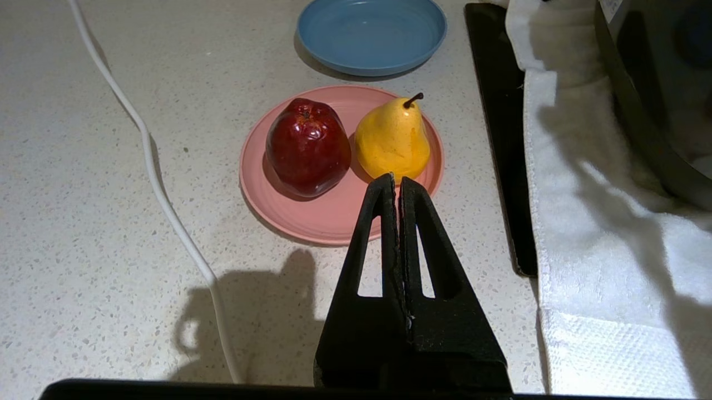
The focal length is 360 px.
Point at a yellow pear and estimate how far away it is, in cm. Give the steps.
Pixel: (389, 136)
Endpoints: (355, 145), (426, 136)
Apparent size = √((426 − 355)² + (145 − 136)²) = 72 px
Actual size ≈ 5.8 cm
Depth = focal length × actual size ÷ apparent size = 360 × 5.8 ÷ 72 = 29.0 cm
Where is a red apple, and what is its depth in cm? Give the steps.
Pixel: (307, 150)
Endpoints: (284, 108), (332, 187)
Apparent size = √((332 − 284)² + (187 − 108)²) = 92 px
Actual size ≈ 7.2 cm
Depth = focal length × actual size ÷ apparent size = 360 × 7.2 ÷ 92 = 28.2 cm
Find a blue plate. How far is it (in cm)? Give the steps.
Pixel: (371, 38)
Endpoints: (299, 38), (444, 38)
Apparent size = 444 − 299 = 145 px
Actual size ≈ 17.4 cm
Depth = focal length × actual size ÷ apparent size = 360 × 17.4 ÷ 145 = 43.2 cm
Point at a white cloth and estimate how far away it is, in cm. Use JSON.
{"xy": [624, 240], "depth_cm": 29.8}
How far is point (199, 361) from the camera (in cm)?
24.6
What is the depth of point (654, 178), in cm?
33.0
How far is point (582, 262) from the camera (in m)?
0.288
